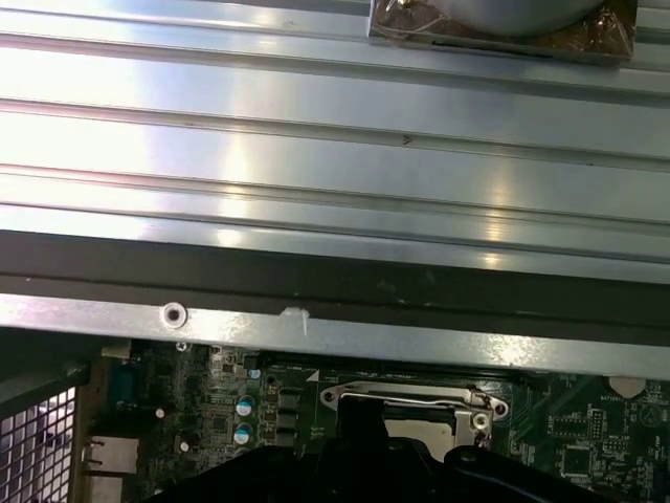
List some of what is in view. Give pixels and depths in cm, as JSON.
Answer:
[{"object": "case wall", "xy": [335, 277], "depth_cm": 7.8}]

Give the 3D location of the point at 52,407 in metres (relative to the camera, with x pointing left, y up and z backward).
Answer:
(0.118, -0.064, -0.174)

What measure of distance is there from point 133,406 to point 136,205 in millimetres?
116

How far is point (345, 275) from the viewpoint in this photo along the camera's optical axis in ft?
0.255

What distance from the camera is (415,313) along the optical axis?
0.258 feet

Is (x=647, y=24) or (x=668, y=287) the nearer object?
(x=668, y=287)

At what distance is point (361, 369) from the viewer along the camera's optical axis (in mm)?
226

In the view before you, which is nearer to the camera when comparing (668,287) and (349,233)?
(668,287)

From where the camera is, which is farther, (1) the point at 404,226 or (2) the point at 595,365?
(1) the point at 404,226

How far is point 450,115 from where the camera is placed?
255mm

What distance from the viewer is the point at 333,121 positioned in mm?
254

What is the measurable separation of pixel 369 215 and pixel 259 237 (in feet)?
0.225

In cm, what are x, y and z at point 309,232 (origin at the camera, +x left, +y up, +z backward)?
(1.4, 1.5, -25.5)

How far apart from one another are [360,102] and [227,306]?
0.208 meters

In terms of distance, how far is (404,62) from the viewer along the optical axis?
0.834 ft

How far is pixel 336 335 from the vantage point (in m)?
0.079

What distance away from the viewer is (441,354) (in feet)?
0.258

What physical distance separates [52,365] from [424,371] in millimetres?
171
